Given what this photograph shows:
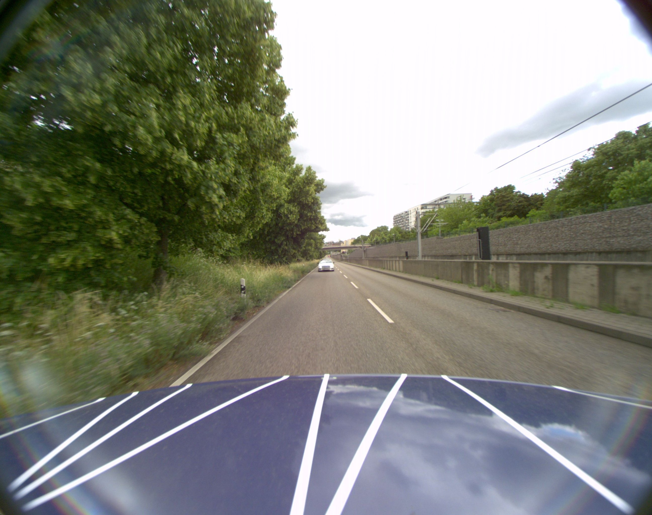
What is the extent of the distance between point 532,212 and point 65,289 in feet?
169

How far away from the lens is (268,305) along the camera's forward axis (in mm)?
8150

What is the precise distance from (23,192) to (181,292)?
3326mm

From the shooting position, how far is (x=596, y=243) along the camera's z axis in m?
13.0

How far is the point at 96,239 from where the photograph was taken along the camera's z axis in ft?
13.7

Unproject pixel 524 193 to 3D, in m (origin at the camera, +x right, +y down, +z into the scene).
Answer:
(37.41, -12.54, 43.38)

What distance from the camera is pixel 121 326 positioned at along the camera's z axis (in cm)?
403

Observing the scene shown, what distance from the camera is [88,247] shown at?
395 cm

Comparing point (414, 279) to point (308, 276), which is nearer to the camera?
point (414, 279)

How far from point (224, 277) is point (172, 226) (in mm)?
5434

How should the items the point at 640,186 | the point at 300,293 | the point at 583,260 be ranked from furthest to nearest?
the point at 640,186
the point at 583,260
the point at 300,293

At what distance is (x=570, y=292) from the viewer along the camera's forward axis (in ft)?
18.0

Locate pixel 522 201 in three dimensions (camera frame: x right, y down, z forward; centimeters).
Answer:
(3649, -1092, 4283)

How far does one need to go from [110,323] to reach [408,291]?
10.1 m

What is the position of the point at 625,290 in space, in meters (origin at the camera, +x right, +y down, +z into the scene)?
(5.83, 0.60, 4.47)

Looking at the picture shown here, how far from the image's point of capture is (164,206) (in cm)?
520

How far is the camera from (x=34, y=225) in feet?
11.7

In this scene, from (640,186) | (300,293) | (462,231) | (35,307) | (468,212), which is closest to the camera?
(35,307)

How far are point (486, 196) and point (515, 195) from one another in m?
8.33

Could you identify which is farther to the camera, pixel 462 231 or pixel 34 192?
pixel 462 231

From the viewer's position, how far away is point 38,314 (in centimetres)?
358

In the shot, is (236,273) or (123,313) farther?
(236,273)

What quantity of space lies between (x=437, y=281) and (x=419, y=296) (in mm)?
3493
